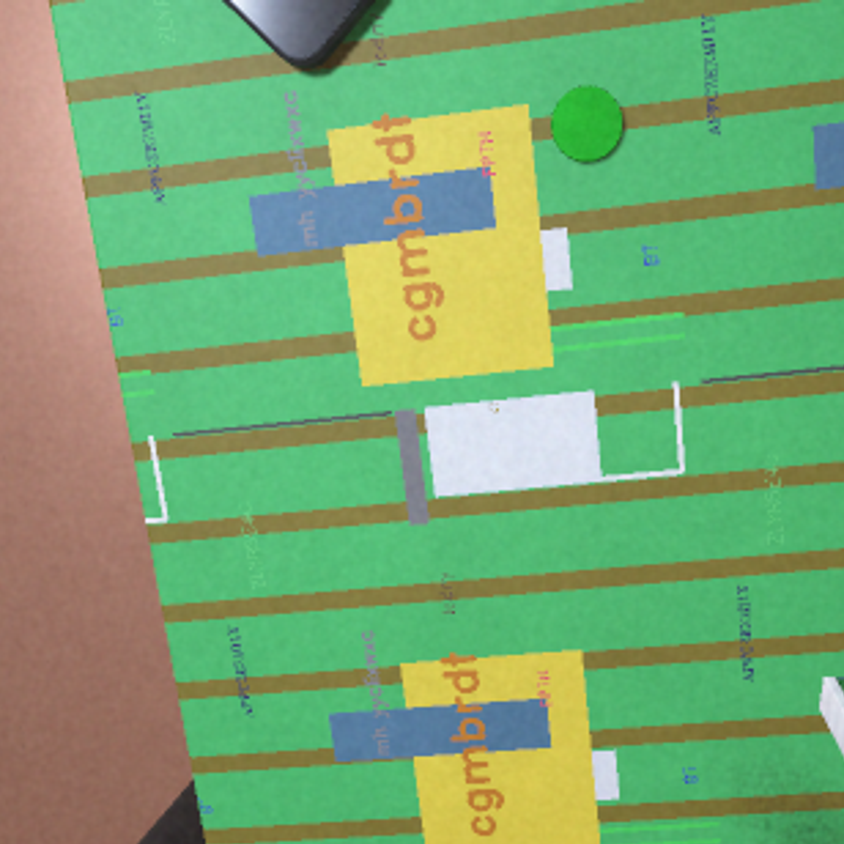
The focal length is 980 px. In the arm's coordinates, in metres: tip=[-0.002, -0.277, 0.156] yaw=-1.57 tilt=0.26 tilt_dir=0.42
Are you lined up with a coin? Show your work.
Coin: at (587, 124)
Where the gripper would land: (520, 432)
Gap right in the picture ~ 0.022 m
Gap up in the picture ~ 0.102 m
Picture right, in the arm's axes = (cos(yaw), sin(yaw)) = (cos(-1.57), sin(-1.57)) = (0.001, -1.000)
Picture up, in the arm's axes = (-sin(yaw), cos(yaw)) = (1.000, 0.001)
Move = gap right * picture right + gap up * picture up = 0.022 * (0.001, -1.000) + 0.102 * (1.000, 0.001) = (0.102, -0.022) m
Target = tip + move = (-0.002, -0.277) + (0.102, -0.022) = (0.100, -0.299) m
Length of the move = sqrt(0.102**2 + (-0.022)**2) = 0.104 m
Lined up (within 0.02 m)? 0.104 >= 0.02, so no
